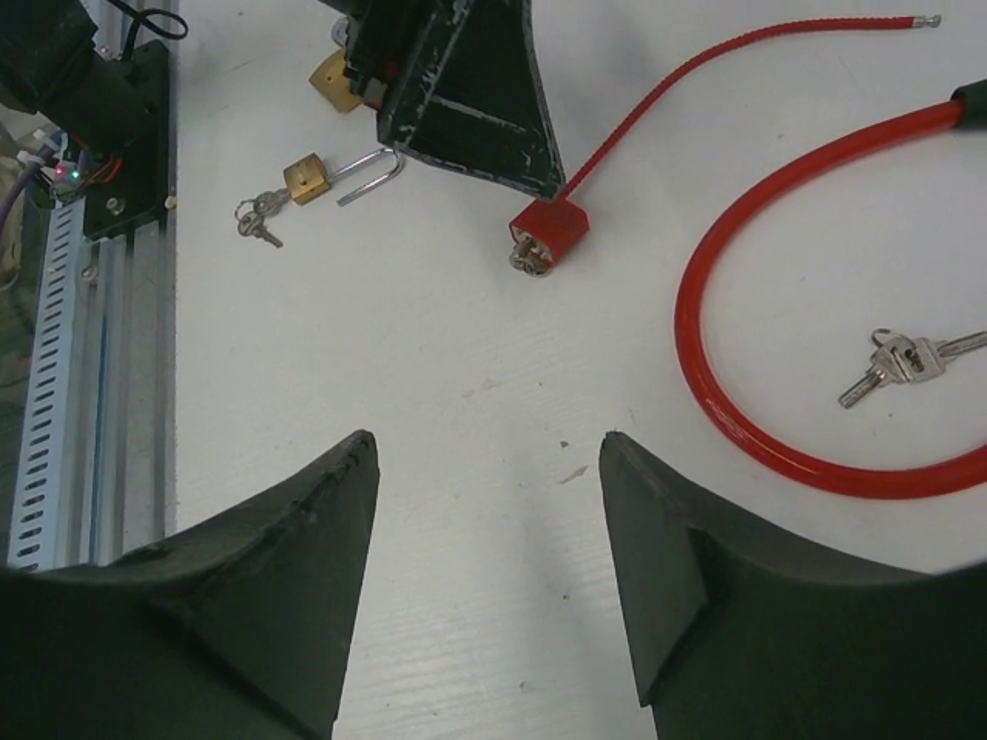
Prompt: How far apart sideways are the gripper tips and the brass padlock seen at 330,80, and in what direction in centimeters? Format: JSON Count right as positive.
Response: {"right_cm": -11.8}

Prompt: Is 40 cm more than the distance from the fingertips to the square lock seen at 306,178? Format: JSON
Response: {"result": true}

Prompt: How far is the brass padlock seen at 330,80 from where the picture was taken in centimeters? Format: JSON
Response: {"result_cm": 42.7}

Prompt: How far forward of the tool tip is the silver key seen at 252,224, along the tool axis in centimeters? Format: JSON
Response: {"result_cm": 26.2}

